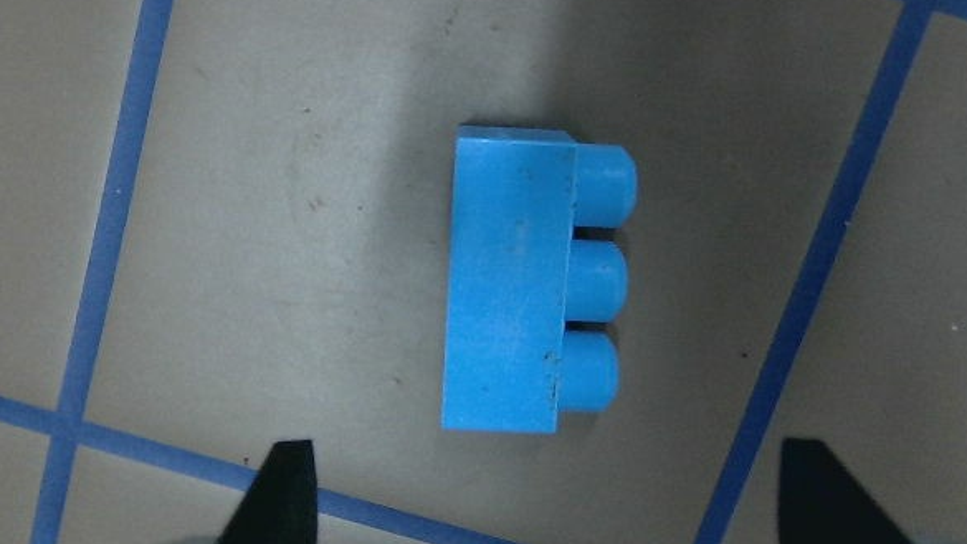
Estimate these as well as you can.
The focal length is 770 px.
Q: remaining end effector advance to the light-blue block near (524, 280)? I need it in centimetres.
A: 6.7 cm
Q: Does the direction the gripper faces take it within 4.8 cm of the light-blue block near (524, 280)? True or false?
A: True
